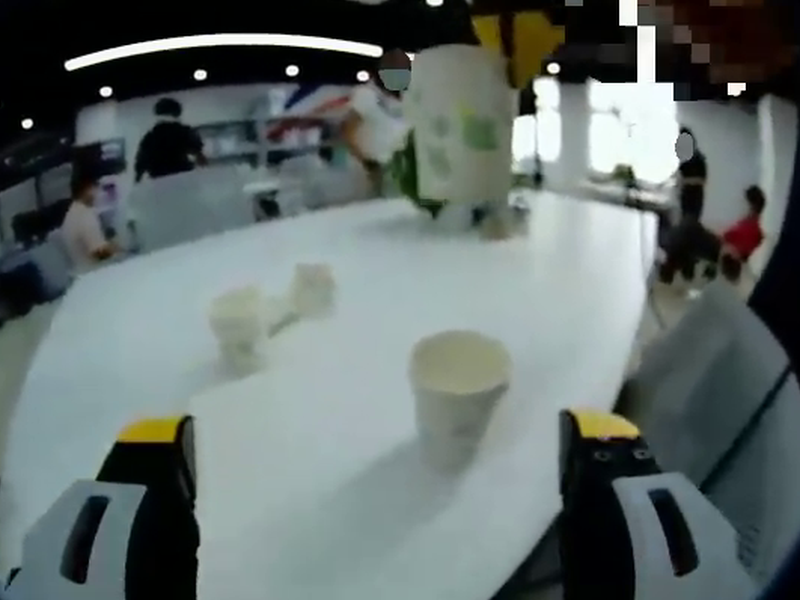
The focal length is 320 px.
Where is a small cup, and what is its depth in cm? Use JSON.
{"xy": [314, 287], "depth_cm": 44.8}
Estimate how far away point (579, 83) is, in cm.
361.5
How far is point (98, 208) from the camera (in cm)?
218.0
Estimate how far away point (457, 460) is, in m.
0.220
